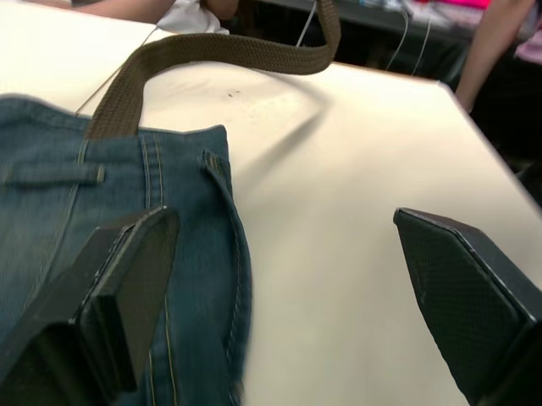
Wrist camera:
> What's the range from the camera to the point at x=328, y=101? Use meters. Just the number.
0.374
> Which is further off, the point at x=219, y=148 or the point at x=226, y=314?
point at x=219, y=148
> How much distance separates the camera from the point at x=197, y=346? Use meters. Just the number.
0.153
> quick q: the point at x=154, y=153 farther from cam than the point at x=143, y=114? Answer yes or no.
No
